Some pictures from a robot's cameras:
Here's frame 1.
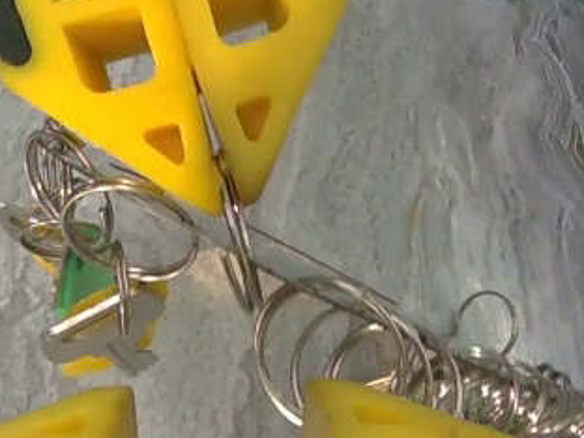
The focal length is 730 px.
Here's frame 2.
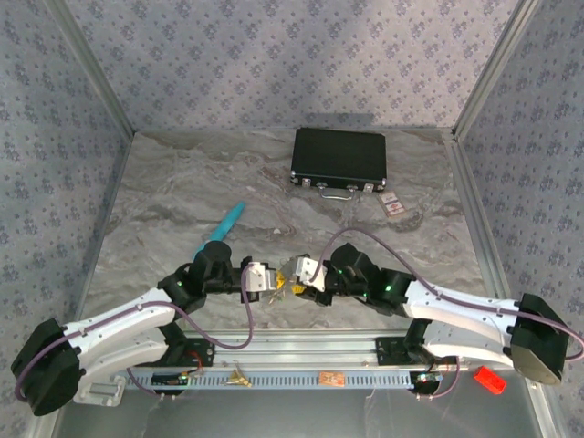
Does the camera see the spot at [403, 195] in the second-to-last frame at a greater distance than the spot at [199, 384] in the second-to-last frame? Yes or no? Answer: Yes
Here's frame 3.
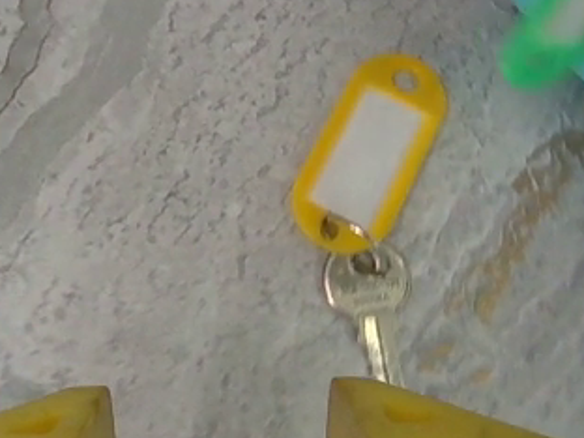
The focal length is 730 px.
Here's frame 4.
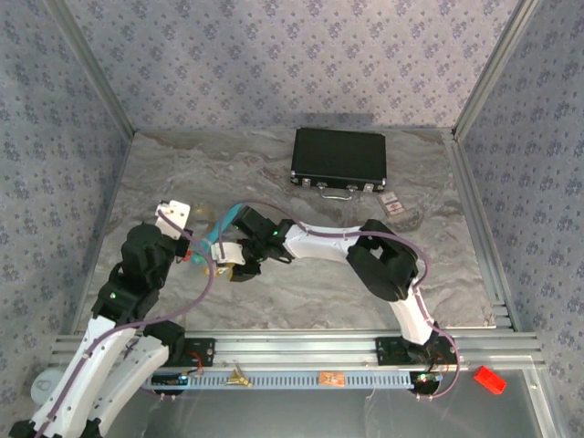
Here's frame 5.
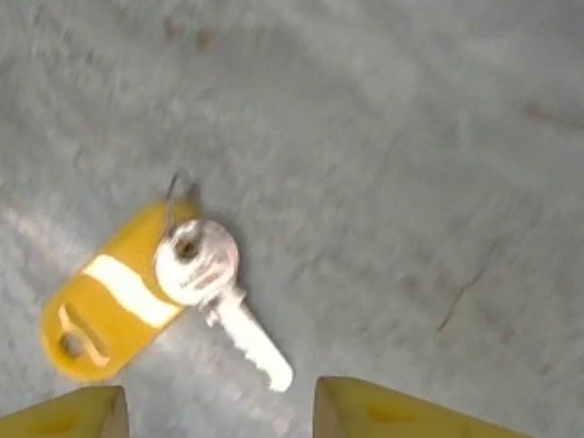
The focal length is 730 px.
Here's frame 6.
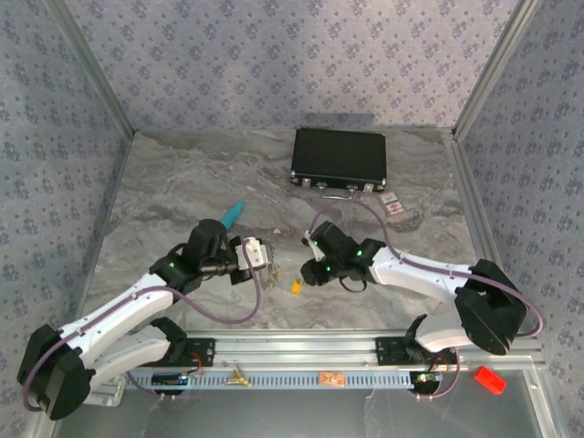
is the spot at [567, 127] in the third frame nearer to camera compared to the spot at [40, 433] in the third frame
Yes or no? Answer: No
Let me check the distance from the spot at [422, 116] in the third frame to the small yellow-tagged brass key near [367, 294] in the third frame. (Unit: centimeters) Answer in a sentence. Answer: It's about 4.1 centimeters.
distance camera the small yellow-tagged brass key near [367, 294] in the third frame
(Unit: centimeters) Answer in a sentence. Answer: It's 15.5 centimeters away.
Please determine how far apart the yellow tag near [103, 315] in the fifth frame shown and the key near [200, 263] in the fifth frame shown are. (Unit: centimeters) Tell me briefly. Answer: Estimated: 2.6 centimeters.
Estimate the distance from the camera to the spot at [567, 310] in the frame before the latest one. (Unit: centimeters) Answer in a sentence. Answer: It's roughly 14.3 centimeters from the lens.
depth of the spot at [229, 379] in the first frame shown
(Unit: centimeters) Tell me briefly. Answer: Roughly 23.4 centimeters.
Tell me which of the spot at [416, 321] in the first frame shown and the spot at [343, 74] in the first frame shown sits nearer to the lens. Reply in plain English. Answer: The spot at [416, 321] in the first frame shown, it seems.
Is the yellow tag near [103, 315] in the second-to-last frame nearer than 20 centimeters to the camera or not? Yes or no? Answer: Yes
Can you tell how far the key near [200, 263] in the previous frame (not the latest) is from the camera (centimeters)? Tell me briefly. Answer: About 15.4 centimeters from the camera.
